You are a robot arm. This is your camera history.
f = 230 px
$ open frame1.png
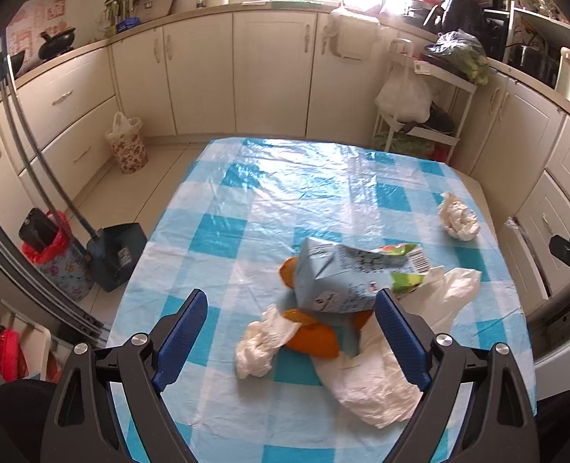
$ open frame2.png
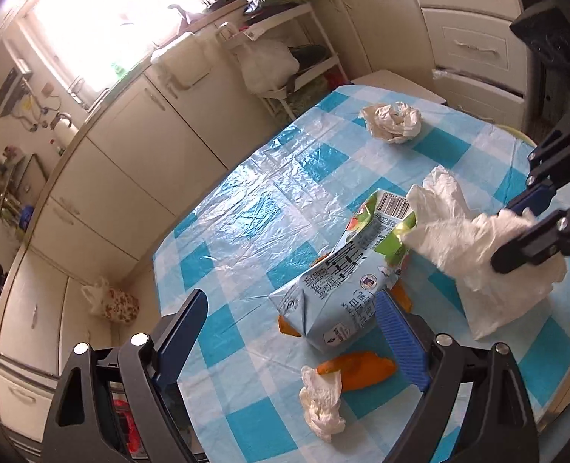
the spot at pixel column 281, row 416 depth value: 5.9 inches
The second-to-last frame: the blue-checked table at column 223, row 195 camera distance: 11.8 inches
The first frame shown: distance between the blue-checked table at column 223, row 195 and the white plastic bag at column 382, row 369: 10.6 inches
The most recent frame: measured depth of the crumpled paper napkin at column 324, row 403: 5.0 inches
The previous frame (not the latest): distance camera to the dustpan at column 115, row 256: 26.0 inches
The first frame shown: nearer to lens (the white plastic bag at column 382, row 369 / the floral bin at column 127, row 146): The white plastic bag
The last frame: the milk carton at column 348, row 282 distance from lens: 5.6 inches
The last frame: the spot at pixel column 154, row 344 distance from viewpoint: 2.7 inches
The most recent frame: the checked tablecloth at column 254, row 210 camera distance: 12.0 inches
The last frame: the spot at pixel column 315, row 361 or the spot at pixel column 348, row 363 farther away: The spot at pixel column 315, row 361
